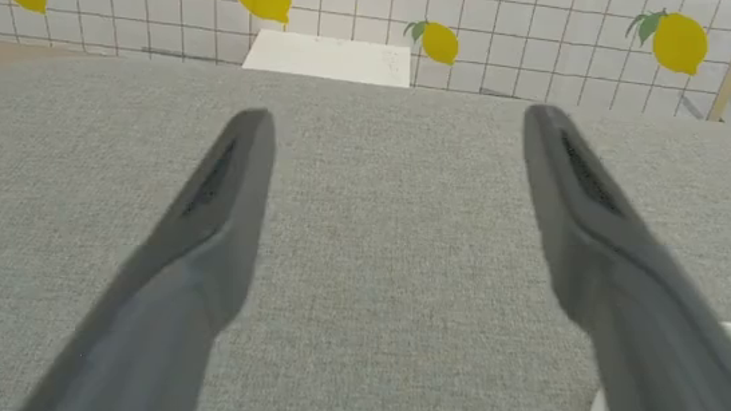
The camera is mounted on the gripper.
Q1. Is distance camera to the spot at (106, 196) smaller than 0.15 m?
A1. no

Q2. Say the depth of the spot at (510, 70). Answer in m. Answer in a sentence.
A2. The spot at (510, 70) has a depth from the camera of 0.936 m.

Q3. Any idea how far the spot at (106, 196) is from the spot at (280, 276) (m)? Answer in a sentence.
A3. The estimated distance from the spot at (280, 276) to the spot at (106, 196) is 0.098 m.

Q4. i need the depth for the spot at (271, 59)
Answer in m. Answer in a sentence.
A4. In this image, the depth of the spot at (271, 59) is roughly 0.866 m.

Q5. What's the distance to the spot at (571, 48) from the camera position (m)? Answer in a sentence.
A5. Along the camera's viewing axis, the spot at (571, 48) is 0.908 m out.

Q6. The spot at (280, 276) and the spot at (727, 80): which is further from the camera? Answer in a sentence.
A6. In terms of distance to the camera, between the spot at (280, 276) and the spot at (727, 80) the larger belongs to the spot at (727, 80).

